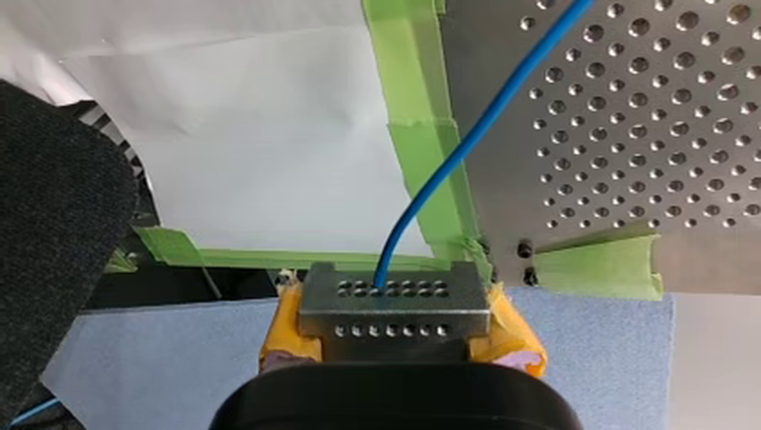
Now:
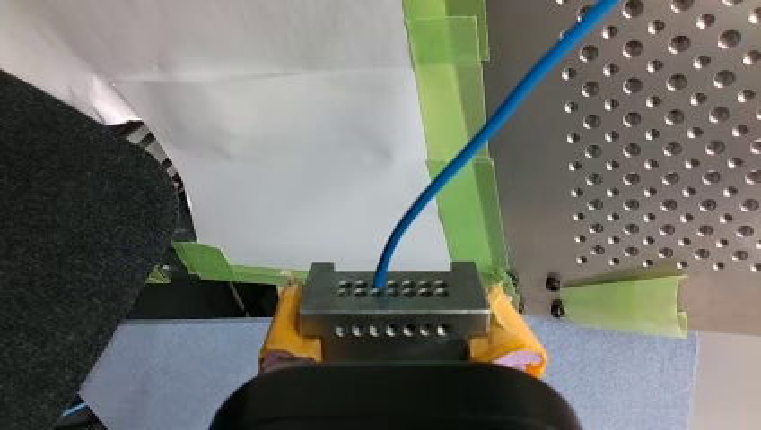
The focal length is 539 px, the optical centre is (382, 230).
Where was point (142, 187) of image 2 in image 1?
[98, 169]
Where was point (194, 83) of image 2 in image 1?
[143, 55]
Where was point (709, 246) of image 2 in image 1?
[681, 202]
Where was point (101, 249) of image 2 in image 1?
[55, 235]
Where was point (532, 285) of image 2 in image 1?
[504, 253]
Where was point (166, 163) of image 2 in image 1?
[123, 146]
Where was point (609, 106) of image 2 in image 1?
[571, 57]
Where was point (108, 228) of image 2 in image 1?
[62, 213]
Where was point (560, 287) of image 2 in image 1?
[532, 253]
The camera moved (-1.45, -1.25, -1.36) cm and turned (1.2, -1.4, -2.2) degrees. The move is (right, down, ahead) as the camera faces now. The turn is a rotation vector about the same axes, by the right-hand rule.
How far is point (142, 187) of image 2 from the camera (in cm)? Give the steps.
In image 1: (98, 169)
Lens distortion: small
Without the rotation = (98, 169) rotated by (-1.2, 1.4, 2.2) degrees = (118, 171)
Shift in x = 118 − 142 = -24 px
Pixels from centre = 118 − 382 = -264 px
Depth = (focal length × move right − pixels from centre × move ahead) ÷ shift = (539 × (-1.45) − (-264) × (-1.36)) ÷ (-24) = (-781.55 − 359.04) ÷ (-24) = -1140.59 ÷ (-24) = 47.5 cm
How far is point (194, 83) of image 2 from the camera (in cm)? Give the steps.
In image 1: (143, 55)
Lens distortion: small
Without the rotation = (143, 55) rotated by (-1.2, 1.4, 2.2) degrees = (167, 60)
Shift in x = 167 − 194 = -27 px
Pixels from centre = 167 − 382 = -215 px
Depth = (focal length × move right − pixels from centre × move ahead) ÷ shift = (539 × (-1.45) − (-215) × (-1.36)) ÷ (-27) = (-781.55 − 292.4) ÷ (-27) = -1073.95 ÷ (-27) = 39.8 cm
